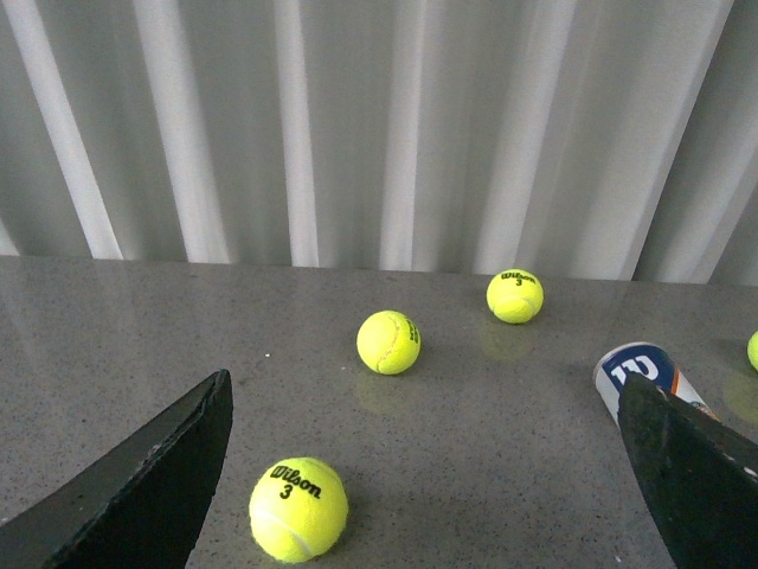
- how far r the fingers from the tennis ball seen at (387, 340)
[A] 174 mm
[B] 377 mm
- B
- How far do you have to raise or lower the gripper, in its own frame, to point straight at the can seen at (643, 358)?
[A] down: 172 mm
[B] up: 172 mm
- A
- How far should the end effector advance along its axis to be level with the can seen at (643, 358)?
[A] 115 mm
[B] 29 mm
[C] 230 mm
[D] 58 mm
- C
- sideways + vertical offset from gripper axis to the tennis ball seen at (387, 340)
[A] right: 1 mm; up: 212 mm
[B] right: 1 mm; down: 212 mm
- B
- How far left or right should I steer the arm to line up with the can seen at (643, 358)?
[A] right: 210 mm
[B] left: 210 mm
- A
